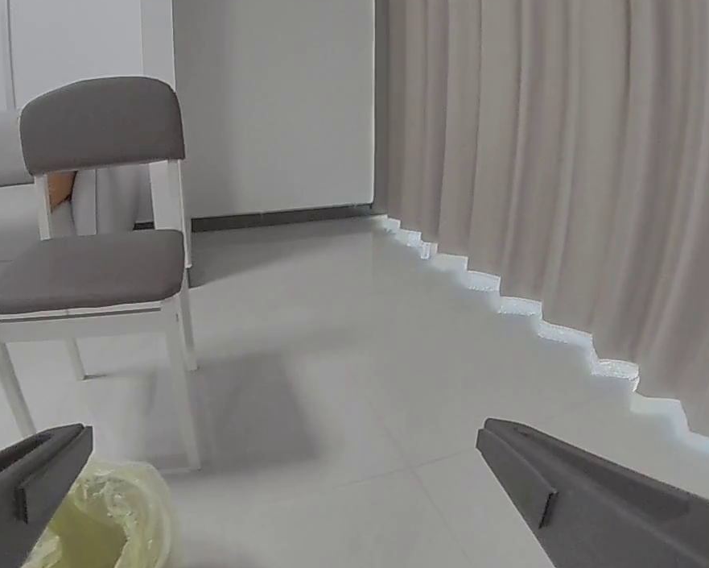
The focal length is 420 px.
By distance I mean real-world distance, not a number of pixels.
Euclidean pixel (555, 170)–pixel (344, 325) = 0.9 metres
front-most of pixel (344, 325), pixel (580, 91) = pixel (580, 91)
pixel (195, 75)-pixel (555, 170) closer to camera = pixel (555, 170)
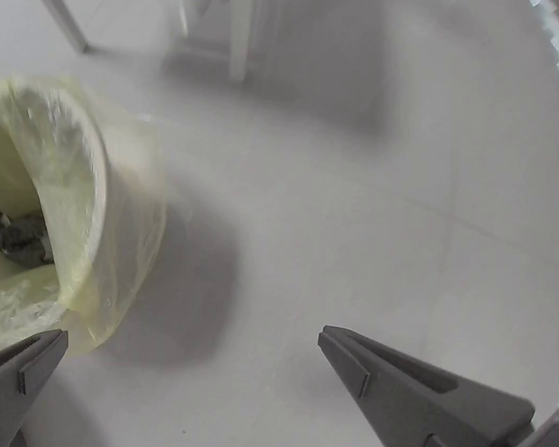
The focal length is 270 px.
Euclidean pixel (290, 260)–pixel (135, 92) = 0.4 metres
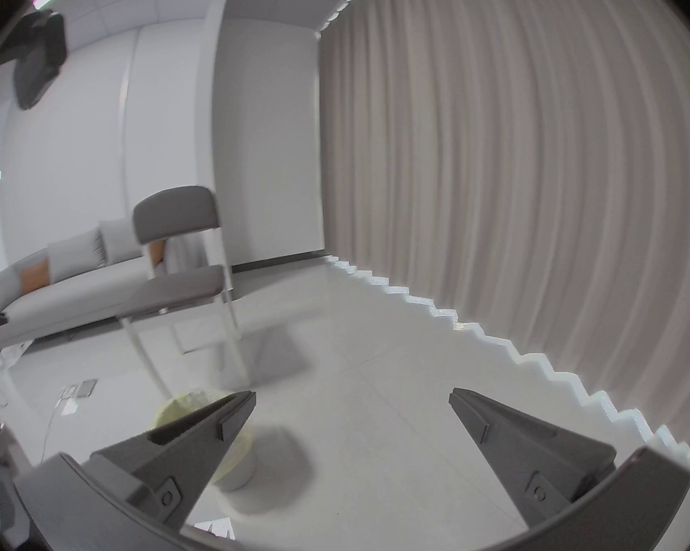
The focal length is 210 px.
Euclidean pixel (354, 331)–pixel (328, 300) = 0.4 metres
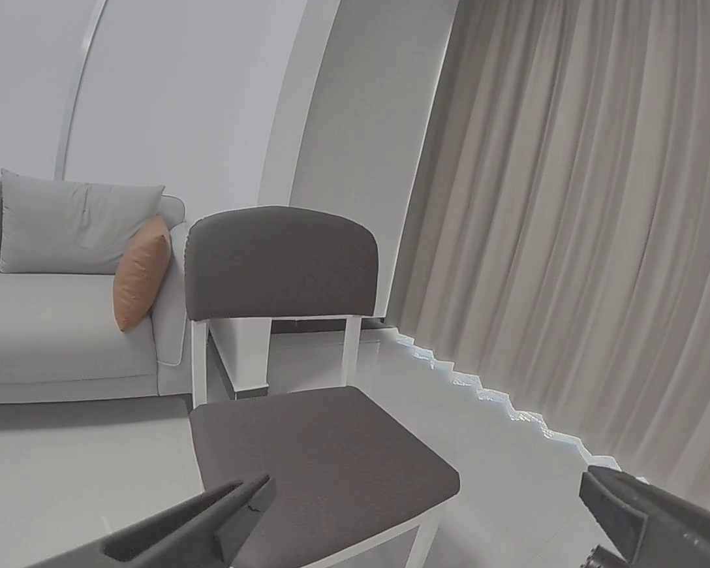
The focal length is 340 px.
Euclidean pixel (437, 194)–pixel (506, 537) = 1.9 metres
